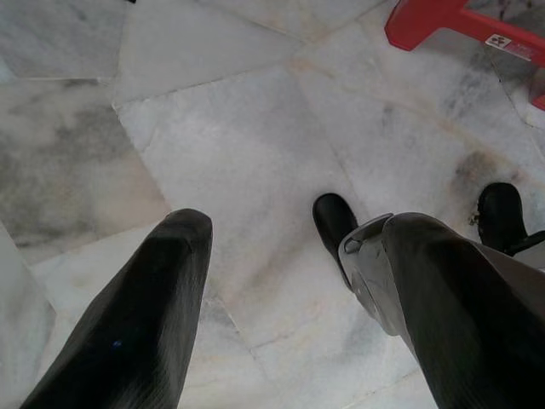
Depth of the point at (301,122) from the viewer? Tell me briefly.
Roughly 63.8cm from the viewpoint.
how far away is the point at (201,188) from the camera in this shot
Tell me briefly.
Estimated at 65.5cm.
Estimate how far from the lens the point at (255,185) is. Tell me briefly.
Around 65.1cm.
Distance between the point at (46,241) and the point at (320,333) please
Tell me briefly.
They're about 56.5cm apart.
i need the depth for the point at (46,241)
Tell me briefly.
Looks like 68.2cm.
